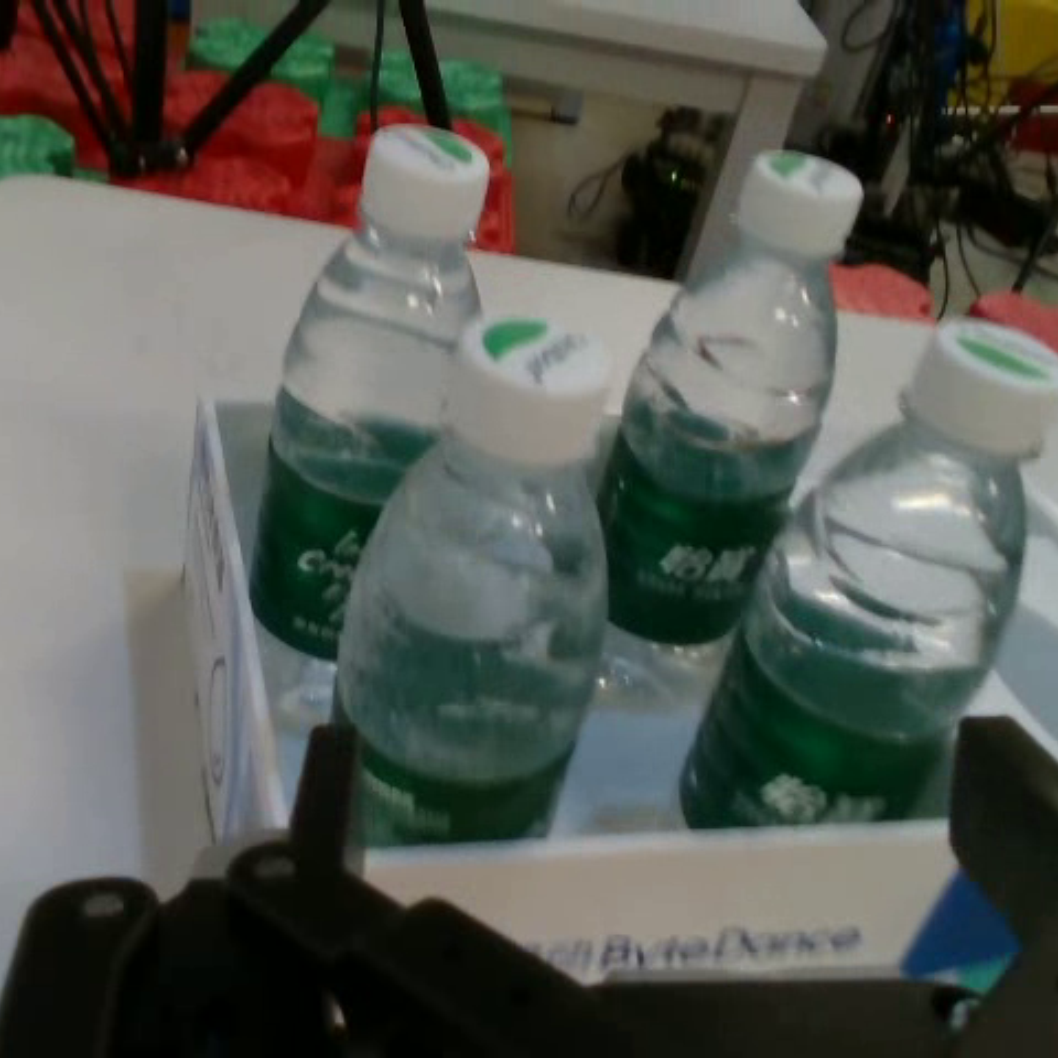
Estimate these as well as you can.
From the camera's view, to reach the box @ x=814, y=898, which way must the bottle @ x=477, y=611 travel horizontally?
right
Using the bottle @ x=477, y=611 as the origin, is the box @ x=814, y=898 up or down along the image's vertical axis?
down
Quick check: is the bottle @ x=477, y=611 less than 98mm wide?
yes
